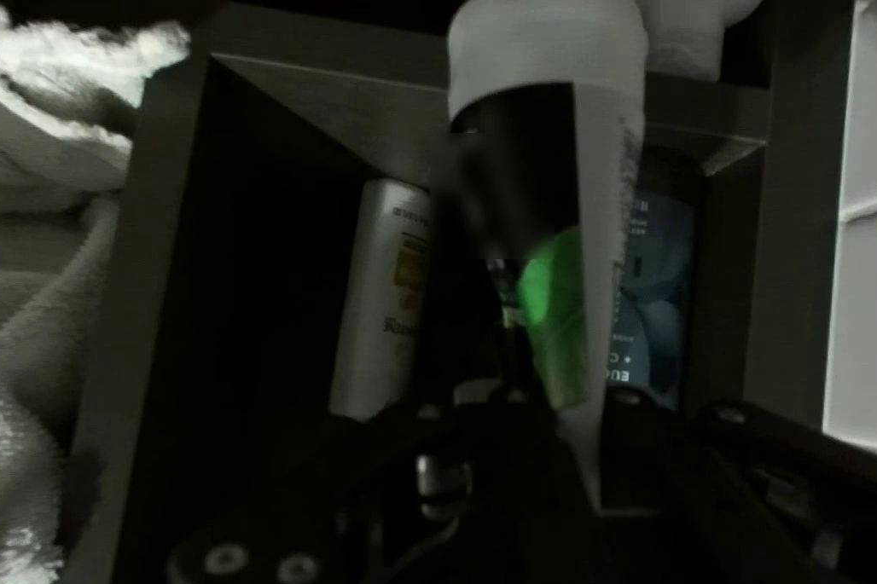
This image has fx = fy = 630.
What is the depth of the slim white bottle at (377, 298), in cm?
30.7
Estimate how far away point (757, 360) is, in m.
0.199
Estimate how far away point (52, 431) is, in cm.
19.5
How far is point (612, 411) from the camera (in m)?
0.124
